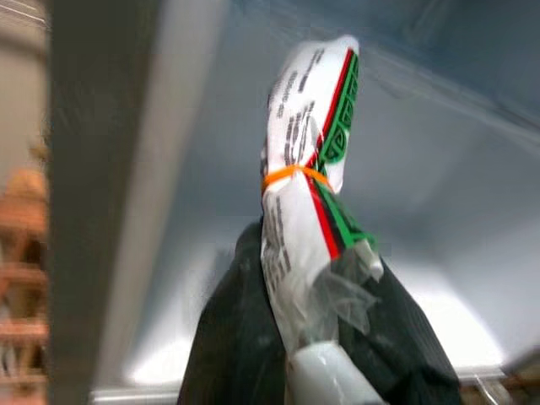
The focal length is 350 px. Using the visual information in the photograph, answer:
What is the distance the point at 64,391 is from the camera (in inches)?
7.00

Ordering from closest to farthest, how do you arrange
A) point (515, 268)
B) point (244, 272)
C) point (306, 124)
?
point (244, 272), point (306, 124), point (515, 268)

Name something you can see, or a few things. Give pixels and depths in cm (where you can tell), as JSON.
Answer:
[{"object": "packet", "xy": [307, 160], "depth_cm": 8.6}, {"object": "orange band", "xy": [278, 175]}]

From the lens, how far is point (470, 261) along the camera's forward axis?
0.394 metres

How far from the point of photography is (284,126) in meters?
0.095

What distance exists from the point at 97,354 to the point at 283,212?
0.516 ft

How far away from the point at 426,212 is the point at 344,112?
0.392 metres

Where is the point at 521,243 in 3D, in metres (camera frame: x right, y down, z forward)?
(0.251, 0.041, 0.344)

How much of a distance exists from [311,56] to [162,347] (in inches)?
7.31

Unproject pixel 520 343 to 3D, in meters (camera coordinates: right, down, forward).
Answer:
(0.246, 0.141, 0.341)

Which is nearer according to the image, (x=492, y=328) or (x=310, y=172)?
(x=310, y=172)

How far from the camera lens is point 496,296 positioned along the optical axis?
0.364 m

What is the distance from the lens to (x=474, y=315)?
0.382 meters

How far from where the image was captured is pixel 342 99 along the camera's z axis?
10.3 centimetres

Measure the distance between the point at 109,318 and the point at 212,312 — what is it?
0.122 metres

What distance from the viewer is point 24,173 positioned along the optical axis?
0.326 metres

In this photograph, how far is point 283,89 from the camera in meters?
0.107

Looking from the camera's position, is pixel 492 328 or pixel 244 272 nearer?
pixel 244 272
